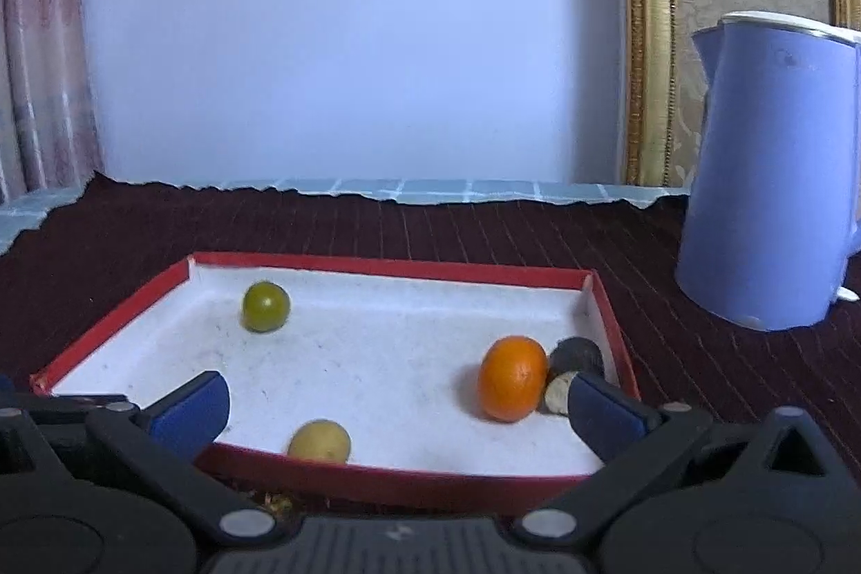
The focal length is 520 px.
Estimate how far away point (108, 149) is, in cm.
113.1
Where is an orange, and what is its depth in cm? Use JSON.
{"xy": [511, 377], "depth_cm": 23.7}
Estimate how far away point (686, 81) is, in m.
0.64
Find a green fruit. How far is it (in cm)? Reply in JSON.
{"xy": [266, 306], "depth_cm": 33.4}
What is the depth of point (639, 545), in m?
0.05
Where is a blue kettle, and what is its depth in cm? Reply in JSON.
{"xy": [769, 171], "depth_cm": 28.4}
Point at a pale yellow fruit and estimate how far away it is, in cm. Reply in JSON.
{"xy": [318, 441], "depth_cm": 21.6}
